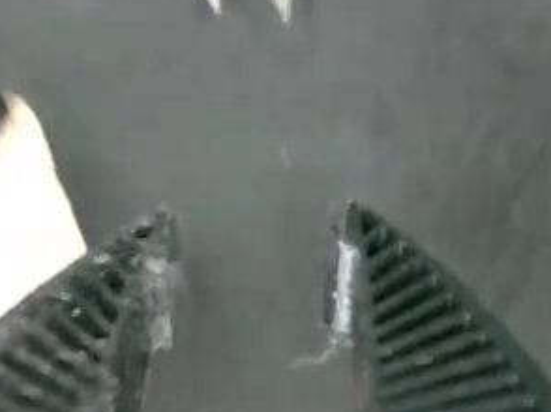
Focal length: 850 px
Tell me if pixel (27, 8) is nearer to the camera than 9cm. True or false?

False

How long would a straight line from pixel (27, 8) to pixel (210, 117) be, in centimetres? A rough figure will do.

Roughly 4cm in a straight line.

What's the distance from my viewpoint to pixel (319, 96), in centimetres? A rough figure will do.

17cm.

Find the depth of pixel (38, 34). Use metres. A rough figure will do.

Somewhere near 0.16m.

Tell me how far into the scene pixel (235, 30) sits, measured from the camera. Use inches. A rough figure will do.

Pixel (235, 30) sits about 6in away.

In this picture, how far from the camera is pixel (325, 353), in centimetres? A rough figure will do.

Looks like 20cm.

